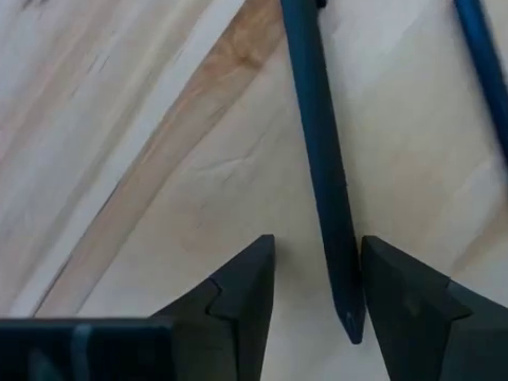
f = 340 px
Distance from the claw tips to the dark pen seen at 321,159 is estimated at 3.0 cm.
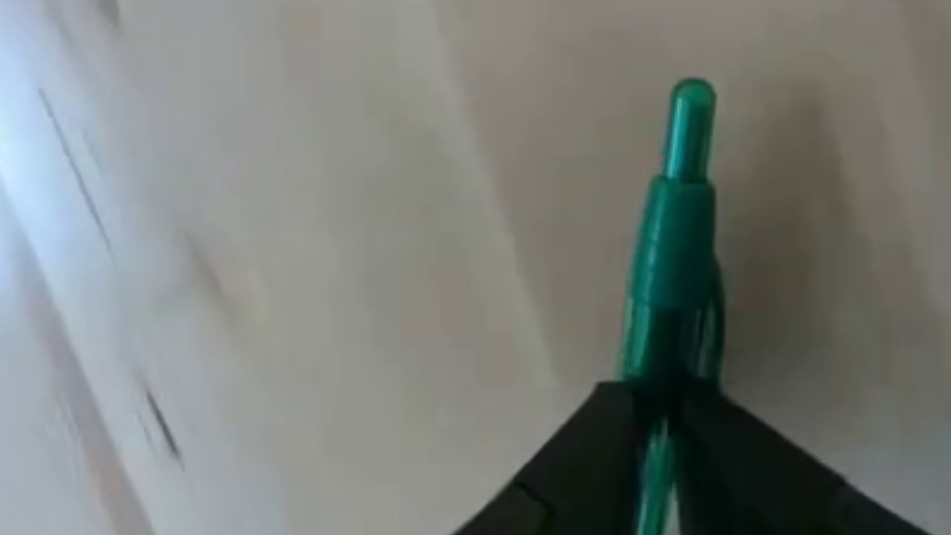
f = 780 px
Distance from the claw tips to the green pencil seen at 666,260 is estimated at 2.4 cm.
